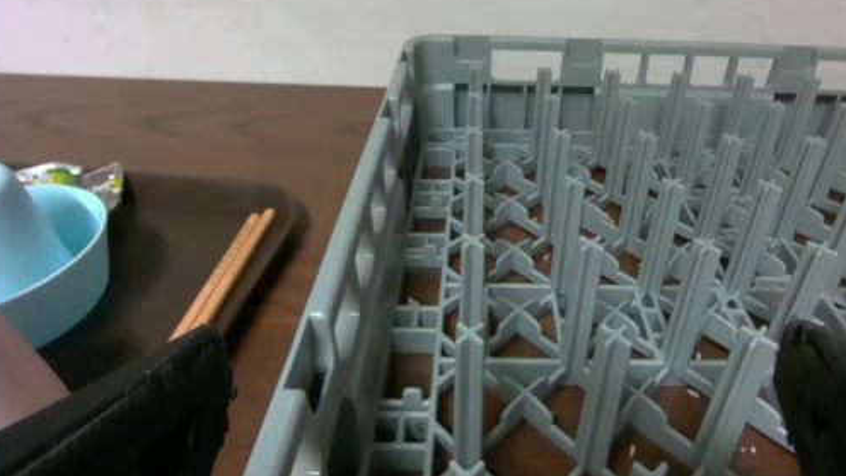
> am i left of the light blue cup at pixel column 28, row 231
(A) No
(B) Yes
A
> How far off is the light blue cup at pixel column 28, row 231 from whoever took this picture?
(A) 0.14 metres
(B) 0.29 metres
B
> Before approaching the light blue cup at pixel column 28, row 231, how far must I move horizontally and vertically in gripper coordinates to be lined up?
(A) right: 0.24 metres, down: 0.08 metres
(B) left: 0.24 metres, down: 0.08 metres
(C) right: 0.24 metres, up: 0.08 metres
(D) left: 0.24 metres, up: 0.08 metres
B
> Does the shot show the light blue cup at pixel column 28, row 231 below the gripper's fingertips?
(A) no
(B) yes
A
